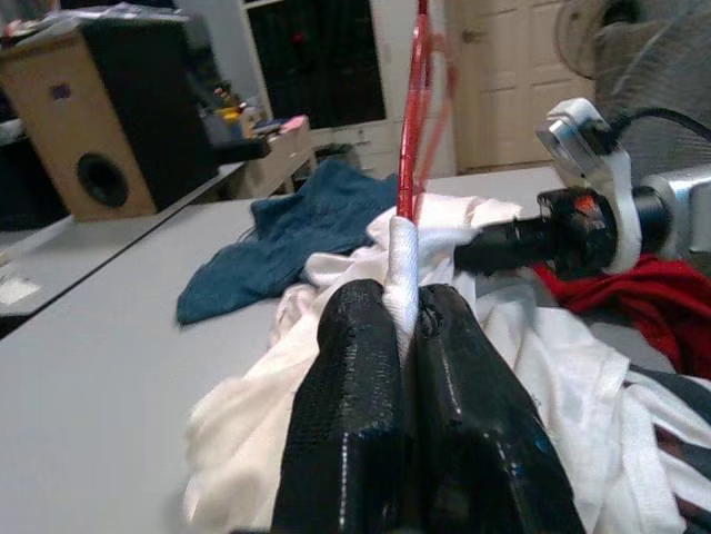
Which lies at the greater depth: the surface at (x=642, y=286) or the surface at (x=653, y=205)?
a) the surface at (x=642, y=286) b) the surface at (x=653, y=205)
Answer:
a
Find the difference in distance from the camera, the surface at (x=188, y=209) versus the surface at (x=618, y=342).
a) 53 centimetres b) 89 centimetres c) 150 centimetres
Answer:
a
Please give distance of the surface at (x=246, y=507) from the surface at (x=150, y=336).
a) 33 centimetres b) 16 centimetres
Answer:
a
